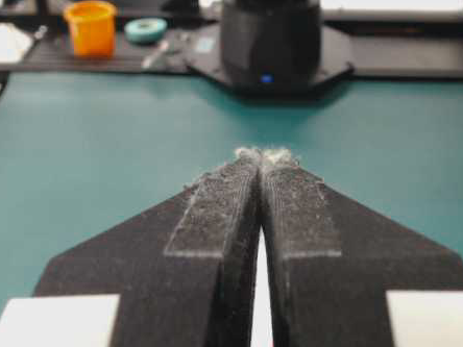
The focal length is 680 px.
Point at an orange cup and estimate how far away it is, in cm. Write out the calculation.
Location: (90, 18)
Edges: (88, 57), (90, 0)
Apparent span = √((90 − 88)² + (57 − 0)²) = 57 px
Physical span ≈ 8.0 cm
Distance from the camera = focal length × physical span / apparent span = 680 × 8.0 / 57 = 95.4 cm
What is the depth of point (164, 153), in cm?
69.9
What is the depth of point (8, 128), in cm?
73.1
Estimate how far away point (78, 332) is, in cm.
7.6
